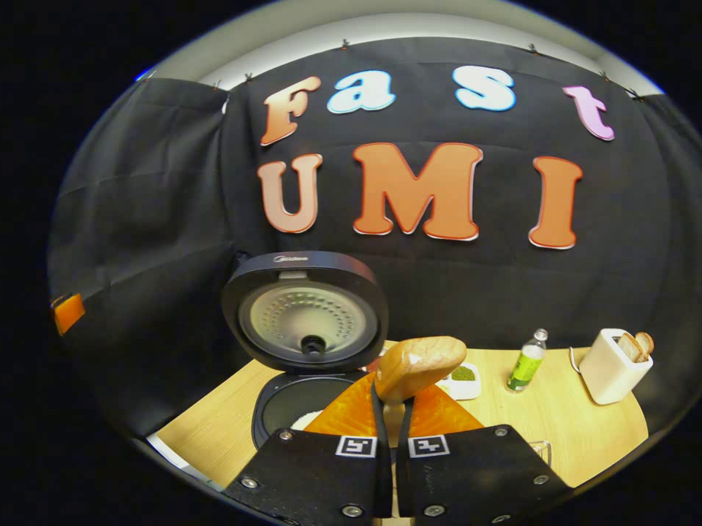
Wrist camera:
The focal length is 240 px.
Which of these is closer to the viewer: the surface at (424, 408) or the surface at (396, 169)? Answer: surface at (424, 408)
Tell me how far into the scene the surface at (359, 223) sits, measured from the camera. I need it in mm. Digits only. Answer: 738
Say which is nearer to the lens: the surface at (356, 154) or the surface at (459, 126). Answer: surface at (459, 126)
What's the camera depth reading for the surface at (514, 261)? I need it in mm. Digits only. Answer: 568
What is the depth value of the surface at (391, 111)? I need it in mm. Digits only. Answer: 586
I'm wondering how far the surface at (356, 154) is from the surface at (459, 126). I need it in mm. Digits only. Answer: 337
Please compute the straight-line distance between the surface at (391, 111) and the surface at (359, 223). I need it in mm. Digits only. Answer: 441
